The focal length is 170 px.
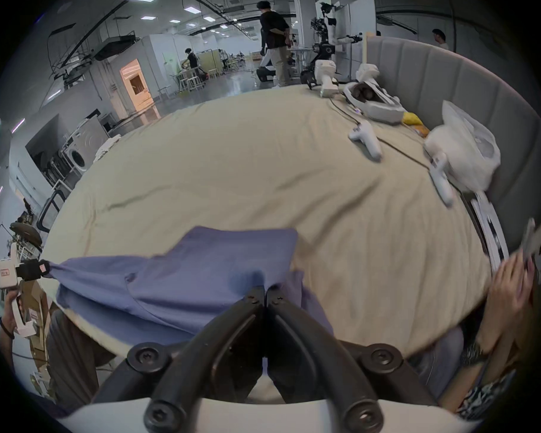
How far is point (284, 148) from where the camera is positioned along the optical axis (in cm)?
37.3

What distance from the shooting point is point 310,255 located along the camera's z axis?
0.221m

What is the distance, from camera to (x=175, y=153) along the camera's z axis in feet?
1.449

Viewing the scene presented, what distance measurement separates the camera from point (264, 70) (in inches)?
105.47

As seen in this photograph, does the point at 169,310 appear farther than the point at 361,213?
No

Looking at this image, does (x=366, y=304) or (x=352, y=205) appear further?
(x=352, y=205)

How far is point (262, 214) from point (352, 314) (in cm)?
19.4

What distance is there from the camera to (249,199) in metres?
0.292

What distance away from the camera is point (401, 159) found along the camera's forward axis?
31.9 centimetres

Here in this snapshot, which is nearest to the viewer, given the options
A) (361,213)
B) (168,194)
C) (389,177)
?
(361,213)

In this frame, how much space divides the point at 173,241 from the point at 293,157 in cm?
29.3

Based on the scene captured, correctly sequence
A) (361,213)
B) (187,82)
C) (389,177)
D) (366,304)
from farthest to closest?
(187,82)
(389,177)
(361,213)
(366,304)

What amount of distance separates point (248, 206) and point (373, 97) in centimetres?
73.1

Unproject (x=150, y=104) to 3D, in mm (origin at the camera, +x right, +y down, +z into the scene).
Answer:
(-4679, -4379, 4513)

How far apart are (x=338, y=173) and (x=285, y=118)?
0.303 m

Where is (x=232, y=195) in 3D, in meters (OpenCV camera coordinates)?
(-0.070, -0.038, 0.302)

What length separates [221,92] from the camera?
3.097 m

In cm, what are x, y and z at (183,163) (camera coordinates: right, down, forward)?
(-23.2, -14.1, 39.7)

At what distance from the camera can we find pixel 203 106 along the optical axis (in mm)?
741

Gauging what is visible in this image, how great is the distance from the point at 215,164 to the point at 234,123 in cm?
23.9

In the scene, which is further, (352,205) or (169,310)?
(352,205)

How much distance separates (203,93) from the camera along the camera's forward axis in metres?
3.459

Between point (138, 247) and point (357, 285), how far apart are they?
37.4 centimetres
